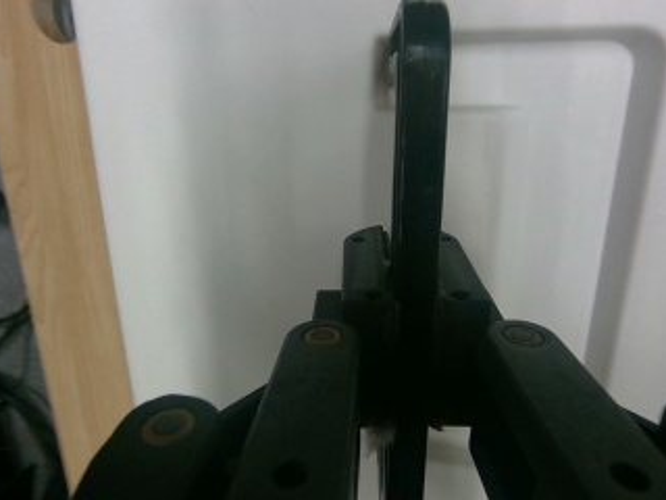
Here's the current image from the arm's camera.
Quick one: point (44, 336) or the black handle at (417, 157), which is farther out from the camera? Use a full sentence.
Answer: Measured from the camera, the farther of the black handle at (417, 157) and point (44, 336) is point (44, 336).
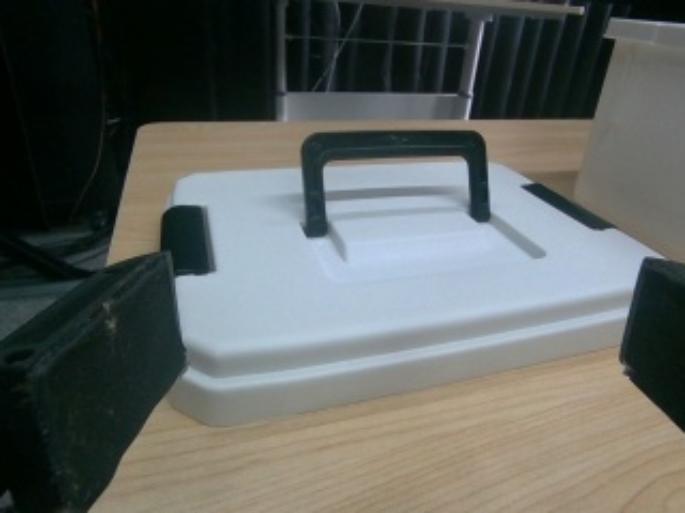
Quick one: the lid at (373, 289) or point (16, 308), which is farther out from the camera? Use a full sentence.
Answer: Measured from the camera, the farther of point (16, 308) and the lid at (373, 289) is point (16, 308).
